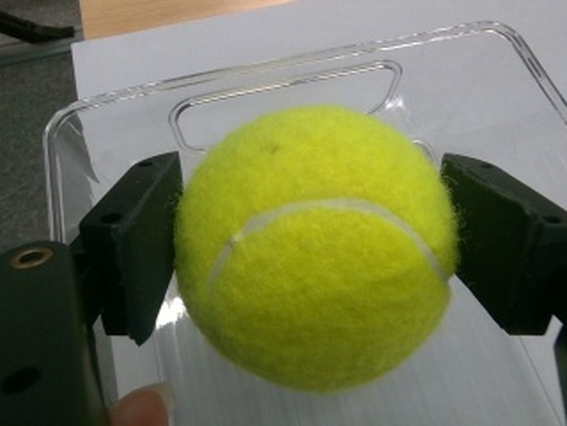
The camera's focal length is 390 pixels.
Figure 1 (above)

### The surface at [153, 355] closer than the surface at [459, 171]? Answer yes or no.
No.

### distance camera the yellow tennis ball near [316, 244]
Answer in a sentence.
Judging by eye, the yellow tennis ball near [316, 244] is 77 mm from the camera.

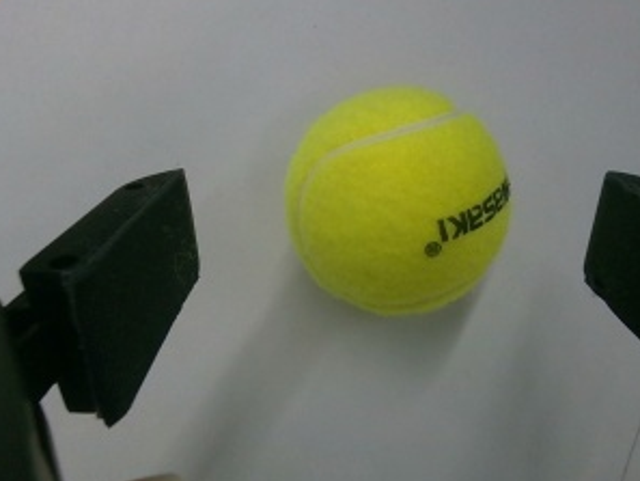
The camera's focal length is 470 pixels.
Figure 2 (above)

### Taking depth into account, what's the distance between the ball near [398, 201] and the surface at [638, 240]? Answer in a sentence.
The Euclidean distance from the ball near [398, 201] to the surface at [638, 240] measures 50 mm.

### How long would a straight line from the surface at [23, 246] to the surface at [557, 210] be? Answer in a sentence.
The surface at [23, 246] and the surface at [557, 210] sit about 194 mm from each other.

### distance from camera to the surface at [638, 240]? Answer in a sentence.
The camera sees the surface at [638, 240] at a depth of 79 mm.

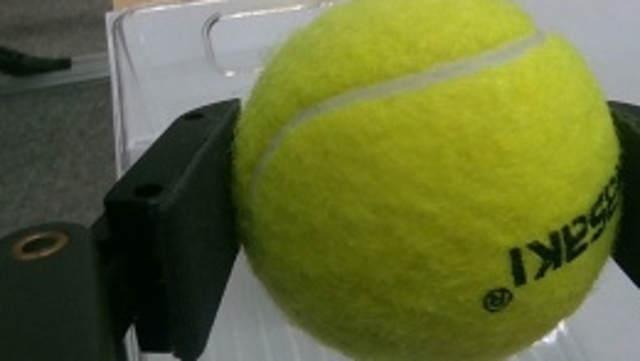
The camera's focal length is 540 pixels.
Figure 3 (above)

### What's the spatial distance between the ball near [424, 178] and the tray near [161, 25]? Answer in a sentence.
From the ball near [424, 178] to the tray near [161, 25] it is 296 mm.

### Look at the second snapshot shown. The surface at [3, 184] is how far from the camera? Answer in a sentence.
The camera is separated from the surface at [3, 184] by 173 mm.

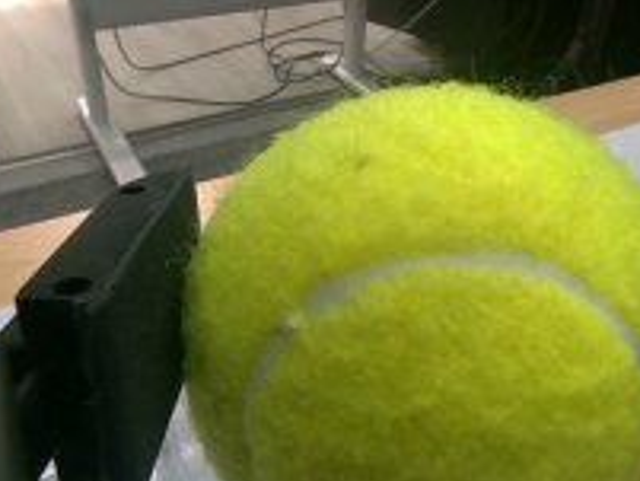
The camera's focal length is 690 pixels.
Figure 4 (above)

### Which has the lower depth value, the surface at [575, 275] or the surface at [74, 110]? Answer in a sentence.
Comparing the surface at [575, 275] and the surface at [74, 110], the smaller distance from the camera belongs to the surface at [575, 275].

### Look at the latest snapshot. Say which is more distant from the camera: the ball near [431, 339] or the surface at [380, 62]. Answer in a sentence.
Of the ball near [431, 339] and the surface at [380, 62], the more distant from the viewpoint is the surface at [380, 62].

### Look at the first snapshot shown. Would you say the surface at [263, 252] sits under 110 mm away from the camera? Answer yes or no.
Yes.

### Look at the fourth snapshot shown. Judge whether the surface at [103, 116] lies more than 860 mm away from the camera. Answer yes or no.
Yes.

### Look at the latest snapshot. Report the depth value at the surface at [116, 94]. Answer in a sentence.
Relative to the camera, the surface at [116, 94] sits at a depth of 2079 mm.

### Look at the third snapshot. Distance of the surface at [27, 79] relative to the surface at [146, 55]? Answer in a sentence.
The distance from the surface at [146, 55] to the surface at [27, 79] is 1113 mm.

